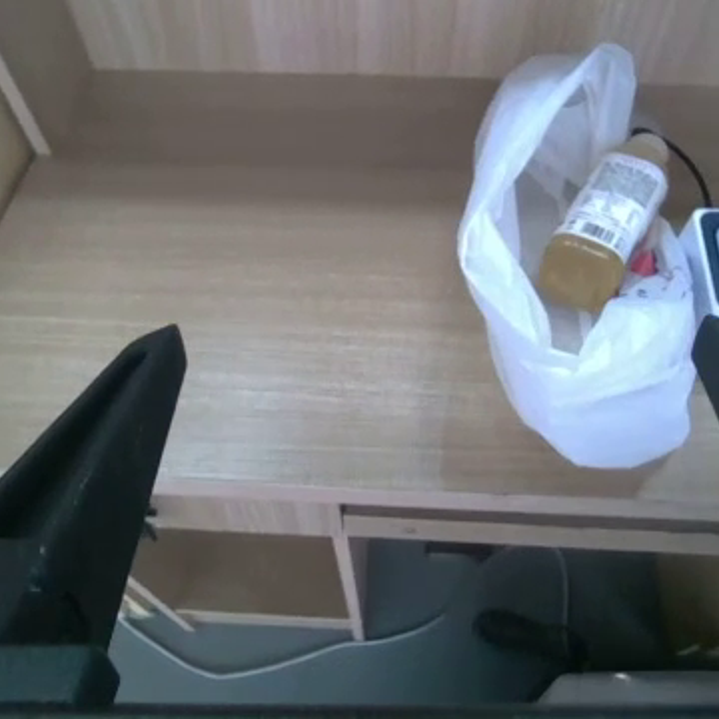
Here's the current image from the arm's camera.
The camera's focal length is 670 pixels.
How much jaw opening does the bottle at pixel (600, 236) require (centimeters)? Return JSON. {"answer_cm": 5.0}
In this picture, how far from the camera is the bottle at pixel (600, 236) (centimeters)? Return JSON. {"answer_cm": 43.1}
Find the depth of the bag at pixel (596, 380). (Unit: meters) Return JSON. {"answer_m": 0.315}
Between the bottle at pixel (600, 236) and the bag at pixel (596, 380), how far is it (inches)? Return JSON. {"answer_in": 6.1}
